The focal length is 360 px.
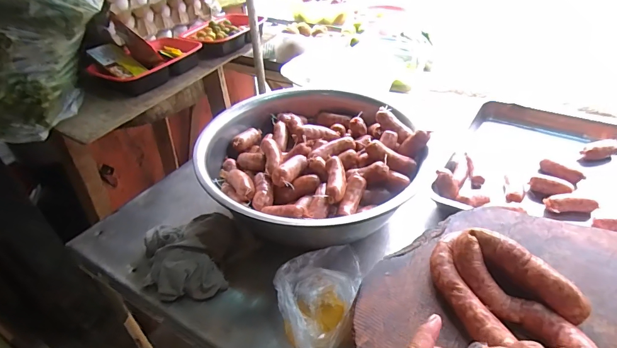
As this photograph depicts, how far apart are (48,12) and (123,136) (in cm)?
68.1

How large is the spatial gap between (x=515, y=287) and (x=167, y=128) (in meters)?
1.140

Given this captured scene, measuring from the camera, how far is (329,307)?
491 millimetres

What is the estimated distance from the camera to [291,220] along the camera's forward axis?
0.457 m

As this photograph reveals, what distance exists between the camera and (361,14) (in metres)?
1.304

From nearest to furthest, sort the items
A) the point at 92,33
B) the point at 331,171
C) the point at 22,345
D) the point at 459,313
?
the point at 459,313 < the point at 331,171 < the point at 92,33 < the point at 22,345

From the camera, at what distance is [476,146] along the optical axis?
0.739 meters

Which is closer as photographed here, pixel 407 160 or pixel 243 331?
pixel 243 331

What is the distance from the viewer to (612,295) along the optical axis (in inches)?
14.99

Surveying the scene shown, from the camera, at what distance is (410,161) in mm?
562

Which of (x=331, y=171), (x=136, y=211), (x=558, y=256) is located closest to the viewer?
(x=558, y=256)

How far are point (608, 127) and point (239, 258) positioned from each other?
2.566ft

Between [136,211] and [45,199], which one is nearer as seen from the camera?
[136,211]

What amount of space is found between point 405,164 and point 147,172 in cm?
109.0

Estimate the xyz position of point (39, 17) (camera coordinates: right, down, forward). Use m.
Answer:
(-0.373, -0.217, 0.506)

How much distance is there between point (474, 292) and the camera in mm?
363

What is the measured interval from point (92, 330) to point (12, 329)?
0.208m

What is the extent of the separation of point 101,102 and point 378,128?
0.518 metres

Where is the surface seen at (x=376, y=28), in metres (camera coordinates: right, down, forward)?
(0.225, -0.478, 1.200)

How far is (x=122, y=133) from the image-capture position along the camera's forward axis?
113.8 cm

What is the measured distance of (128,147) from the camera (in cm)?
117.7

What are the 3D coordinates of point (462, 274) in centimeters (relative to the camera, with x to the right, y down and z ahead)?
(15.8, 10.3, 37.4)

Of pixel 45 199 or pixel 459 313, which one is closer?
pixel 459 313
